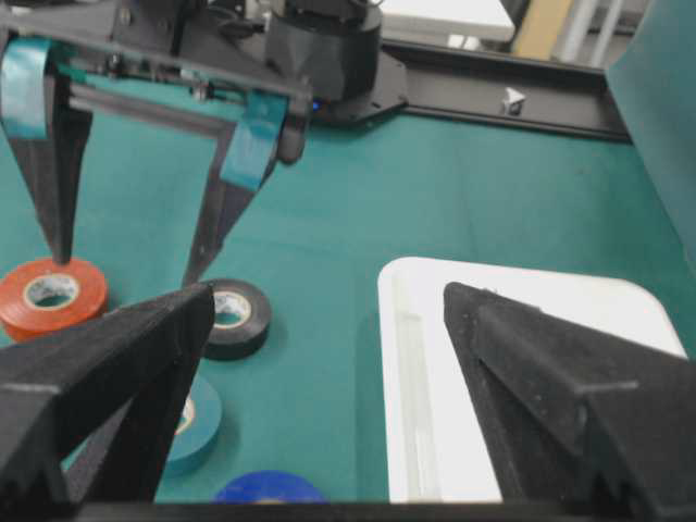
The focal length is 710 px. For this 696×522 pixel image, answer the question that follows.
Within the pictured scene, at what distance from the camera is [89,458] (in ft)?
0.39

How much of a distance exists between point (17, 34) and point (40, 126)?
37mm

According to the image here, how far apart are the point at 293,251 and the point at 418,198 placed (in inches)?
5.99

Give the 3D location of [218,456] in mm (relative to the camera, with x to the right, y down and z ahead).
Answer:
(-77, 112, 427)

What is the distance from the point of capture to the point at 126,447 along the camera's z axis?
0.401 feet

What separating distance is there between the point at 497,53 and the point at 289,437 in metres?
0.65

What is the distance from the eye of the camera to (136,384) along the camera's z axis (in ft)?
0.40

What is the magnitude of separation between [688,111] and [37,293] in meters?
0.60

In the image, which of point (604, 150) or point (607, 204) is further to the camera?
point (604, 150)

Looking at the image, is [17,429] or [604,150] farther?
[604,150]

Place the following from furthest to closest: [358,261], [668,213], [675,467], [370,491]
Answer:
[668,213] > [358,261] > [370,491] > [675,467]

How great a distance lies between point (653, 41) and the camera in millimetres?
753

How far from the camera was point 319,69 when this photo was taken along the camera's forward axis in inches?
28.40

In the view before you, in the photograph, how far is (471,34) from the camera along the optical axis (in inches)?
45.09

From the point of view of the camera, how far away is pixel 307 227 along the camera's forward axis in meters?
0.61

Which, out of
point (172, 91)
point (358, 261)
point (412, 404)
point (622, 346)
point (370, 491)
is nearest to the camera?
point (622, 346)

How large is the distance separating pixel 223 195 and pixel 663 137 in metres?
0.56

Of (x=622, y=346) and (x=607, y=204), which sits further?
(x=607, y=204)

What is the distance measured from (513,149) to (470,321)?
2.157 feet

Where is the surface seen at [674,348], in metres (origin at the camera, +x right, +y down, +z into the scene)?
(0.234, 0.055, 0.500)

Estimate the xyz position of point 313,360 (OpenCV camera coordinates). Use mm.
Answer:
(-22, 63, 496)

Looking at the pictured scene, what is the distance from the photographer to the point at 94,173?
62.5 cm

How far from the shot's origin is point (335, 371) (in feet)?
1.61
